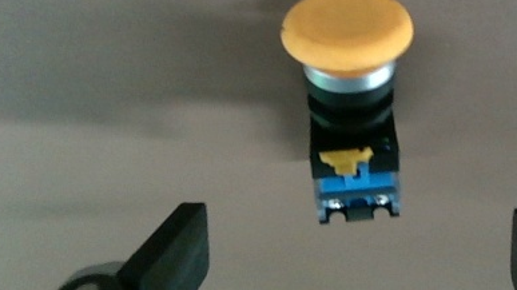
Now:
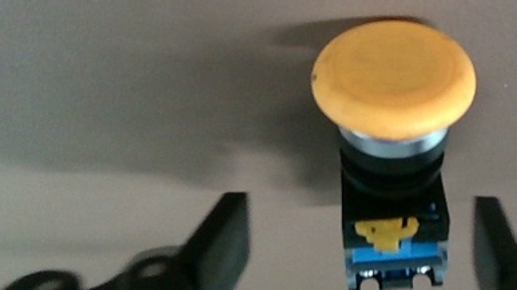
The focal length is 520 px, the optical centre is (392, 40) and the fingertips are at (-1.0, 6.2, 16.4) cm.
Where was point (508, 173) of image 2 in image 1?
[458, 126]
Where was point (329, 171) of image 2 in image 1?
[297, 124]
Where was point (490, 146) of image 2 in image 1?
[441, 100]
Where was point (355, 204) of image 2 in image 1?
[320, 138]
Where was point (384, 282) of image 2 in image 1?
[349, 213]
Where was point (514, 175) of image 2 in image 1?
[465, 128]
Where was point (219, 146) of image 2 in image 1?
[185, 100]
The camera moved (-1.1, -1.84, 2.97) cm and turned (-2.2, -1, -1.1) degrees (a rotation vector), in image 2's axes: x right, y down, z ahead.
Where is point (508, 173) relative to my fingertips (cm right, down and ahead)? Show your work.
Same point in image 1: (458, 126)
Lens distortion: small
Corrected for the turn = (458, 126) rotated by (2.2, 1, 1.1) degrees = (465, 107)
Shift in y = 107 - 173 = -66 px
Pixels from centre = 107 - 40 = 67 px
Depth = (focal length · move down - pixels from centre · move ahead) / shift = (520 · (-1.84) - 67 · 2.97) / (-66) = (-956.8 - 198.99) / (-66) = -1155.79 / (-66) = 17.5 cm
Right of the camera = (x - centre x) · depth / focal length = (508 - 392) · 17.5 / 520 = 3.9 cm
Down from the camera = (y - centre y) · depth / focal length = (173 - 40) · 17.5 / 520 = 4.5 cm
Offset = (right, down, depth) - fingertips = (3.9, 4.5, 17.5) - (-1.0, 6.2, 16.4) = (4.9, -1.7, 1.1) cm
Is that point where the fingertips would close? maybe
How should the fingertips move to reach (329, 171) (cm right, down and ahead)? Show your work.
Same point in image 1: (297, 124)
Lens distortion: small
Corrected for the turn = (297, 124) rotated by (2.2, 1, 1.1) degrees = (305, 102)
Shift in y = 102 - 171 = -69 px
Pixels from centre = 102 - 40 = 62 px
Depth = (focal length · move down - pixels from centre · move ahead) / shift = (520 · (-1.84) - 62 · 2.97) / (-69) = (-956.8 - 184.14) / (-69) = -1140.94 / (-69) = 16.5 cm
Right of the camera = (x - centre x) · depth / focal length = (329 - 392) · 16.5 / 520 = -2.0 cm
Down from the camera = (y - centre y) · depth / focal length = (171 - 40) · 16.5 / 520 = 4.2 cm
Offset = (right, down, depth) - fingertips = (-2.0, 4.2, 16.5) - (-1.0, 6.2, 16.4) = (-1.0, -2.0, 0.1) cm
Is that point where the fingertips would close? no
